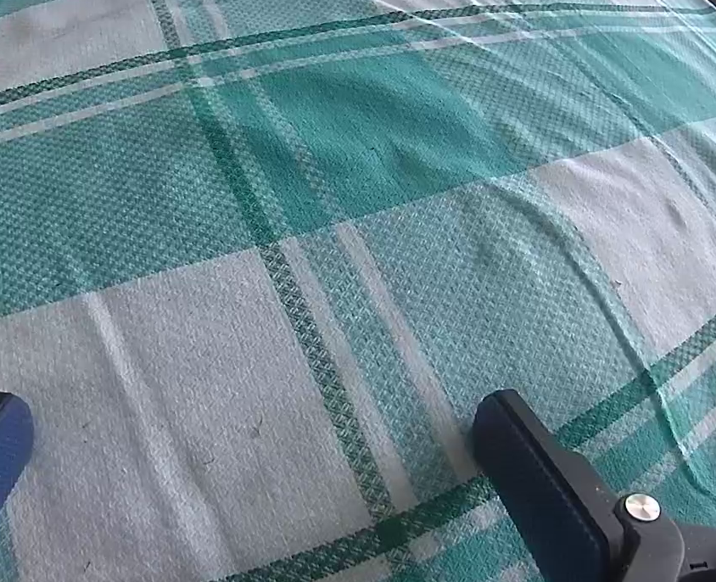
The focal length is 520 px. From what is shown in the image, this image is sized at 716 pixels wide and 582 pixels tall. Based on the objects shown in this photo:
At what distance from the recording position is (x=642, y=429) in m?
0.124

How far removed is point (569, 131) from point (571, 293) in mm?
75

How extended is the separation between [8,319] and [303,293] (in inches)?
3.02

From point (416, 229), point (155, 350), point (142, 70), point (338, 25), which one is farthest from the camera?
point (338, 25)

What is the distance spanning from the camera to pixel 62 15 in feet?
0.605

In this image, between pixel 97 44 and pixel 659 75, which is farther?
pixel 659 75

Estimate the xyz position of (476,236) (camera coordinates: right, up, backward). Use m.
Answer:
(0.035, 0.015, -0.149)

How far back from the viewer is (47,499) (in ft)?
0.301

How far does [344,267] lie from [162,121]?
0.258ft

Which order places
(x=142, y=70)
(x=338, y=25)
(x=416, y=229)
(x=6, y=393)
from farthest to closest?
(x=338, y=25) > (x=142, y=70) > (x=416, y=229) > (x=6, y=393)

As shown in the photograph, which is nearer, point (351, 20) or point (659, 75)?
point (351, 20)

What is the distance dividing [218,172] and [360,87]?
0.211 ft

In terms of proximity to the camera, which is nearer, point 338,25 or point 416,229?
point 416,229

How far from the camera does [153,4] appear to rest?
0.194 metres

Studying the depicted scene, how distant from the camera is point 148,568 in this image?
0.090 meters

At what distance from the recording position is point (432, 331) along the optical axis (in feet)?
0.429

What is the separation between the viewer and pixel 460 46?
0.666ft

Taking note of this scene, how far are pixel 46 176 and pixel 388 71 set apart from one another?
0.128m

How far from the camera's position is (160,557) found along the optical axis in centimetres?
9.2

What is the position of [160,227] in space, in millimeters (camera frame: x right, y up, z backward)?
(-53, 17, -133)

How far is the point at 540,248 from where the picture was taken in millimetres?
151

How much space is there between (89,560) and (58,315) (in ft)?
0.201

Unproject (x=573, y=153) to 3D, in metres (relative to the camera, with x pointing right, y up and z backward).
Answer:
(0.081, 0.048, -0.178)
